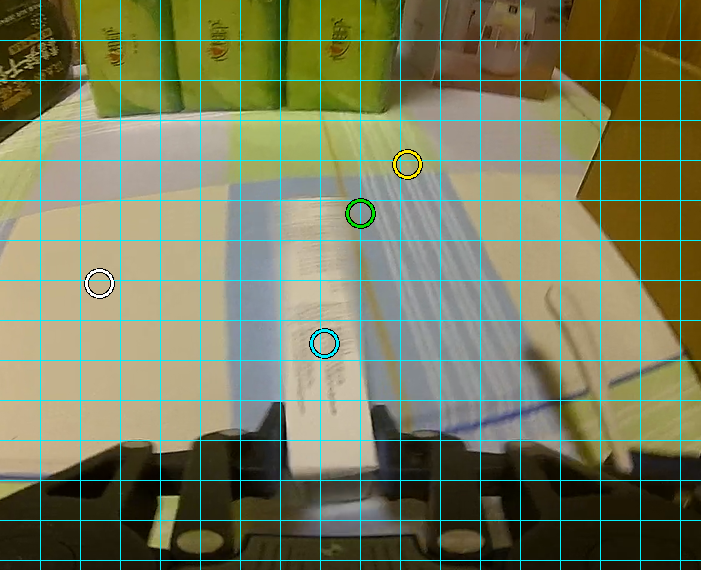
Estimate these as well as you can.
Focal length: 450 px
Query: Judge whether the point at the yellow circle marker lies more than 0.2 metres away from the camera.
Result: yes
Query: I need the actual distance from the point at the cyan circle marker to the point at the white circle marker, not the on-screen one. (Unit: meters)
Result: 0.132 metres
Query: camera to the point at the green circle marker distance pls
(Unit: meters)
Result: 0.257 metres
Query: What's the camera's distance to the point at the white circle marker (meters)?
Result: 0.205 metres
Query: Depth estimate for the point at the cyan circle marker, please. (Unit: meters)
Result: 0.154 metres
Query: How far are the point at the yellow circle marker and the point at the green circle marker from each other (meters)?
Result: 0.067 metres
